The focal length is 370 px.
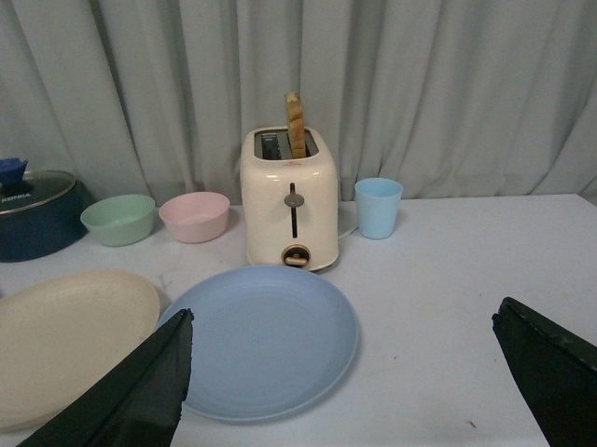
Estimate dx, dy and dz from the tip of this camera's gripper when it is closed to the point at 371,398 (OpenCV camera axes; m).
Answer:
(0.065, 0.147, 0.268)

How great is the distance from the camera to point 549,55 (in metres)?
0.587

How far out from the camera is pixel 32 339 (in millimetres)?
439

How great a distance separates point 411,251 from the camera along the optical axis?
0.590m

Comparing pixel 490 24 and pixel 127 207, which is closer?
pixel 490 24

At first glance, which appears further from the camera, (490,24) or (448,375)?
(490,24)

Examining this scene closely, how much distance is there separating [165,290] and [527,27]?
667mm

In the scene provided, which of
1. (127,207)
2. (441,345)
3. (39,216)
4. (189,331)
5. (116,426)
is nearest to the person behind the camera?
(116,426)

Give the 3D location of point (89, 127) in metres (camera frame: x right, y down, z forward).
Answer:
(-0.350, -0.169, 0.614)

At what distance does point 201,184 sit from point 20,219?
0.940ft

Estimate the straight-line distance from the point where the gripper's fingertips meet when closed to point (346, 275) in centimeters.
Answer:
45.0

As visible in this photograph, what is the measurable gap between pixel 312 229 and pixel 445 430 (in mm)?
269

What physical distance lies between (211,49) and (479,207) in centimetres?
55.6

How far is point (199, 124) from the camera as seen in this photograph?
61.9cm

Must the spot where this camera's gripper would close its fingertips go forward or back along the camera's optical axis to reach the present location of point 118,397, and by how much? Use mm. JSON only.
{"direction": "back", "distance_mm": 28}

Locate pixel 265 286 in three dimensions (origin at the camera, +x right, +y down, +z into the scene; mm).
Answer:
(-46, 80, 507)

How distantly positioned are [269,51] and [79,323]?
0.469 meters

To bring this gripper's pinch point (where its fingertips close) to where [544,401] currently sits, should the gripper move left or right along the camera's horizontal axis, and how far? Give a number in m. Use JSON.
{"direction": "right", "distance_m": 0.046}

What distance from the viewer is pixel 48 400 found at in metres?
0.367

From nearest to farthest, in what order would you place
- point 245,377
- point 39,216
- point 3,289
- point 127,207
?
point 245,377 < point 3,289 < point 39,216 < point 127,207

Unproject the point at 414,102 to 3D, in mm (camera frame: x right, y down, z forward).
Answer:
(190, -207, 609)

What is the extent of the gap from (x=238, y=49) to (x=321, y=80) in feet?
0.449

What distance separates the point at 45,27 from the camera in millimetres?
526

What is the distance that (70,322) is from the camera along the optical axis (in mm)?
462

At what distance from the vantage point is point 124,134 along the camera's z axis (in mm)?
633

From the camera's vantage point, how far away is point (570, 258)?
1.858 ft

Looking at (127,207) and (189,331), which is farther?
(127,207)
